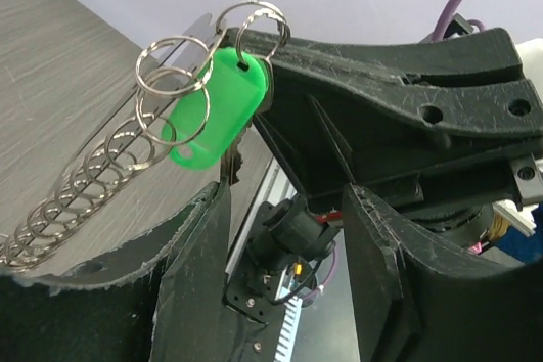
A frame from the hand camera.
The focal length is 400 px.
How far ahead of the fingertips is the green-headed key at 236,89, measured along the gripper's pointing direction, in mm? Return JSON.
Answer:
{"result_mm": 11}
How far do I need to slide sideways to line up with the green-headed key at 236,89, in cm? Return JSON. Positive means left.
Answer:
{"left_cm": 1.5}
